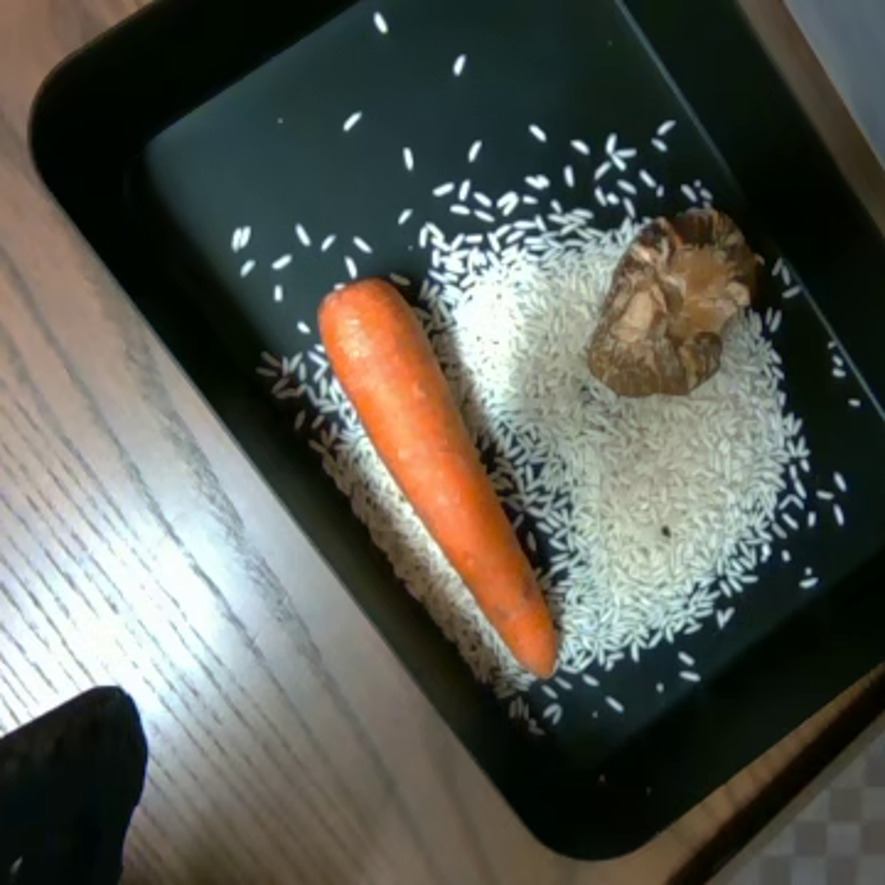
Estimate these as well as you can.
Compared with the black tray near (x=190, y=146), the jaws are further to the right in the image.
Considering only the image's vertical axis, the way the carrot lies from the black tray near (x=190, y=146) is down.
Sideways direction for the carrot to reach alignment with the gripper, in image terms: right.
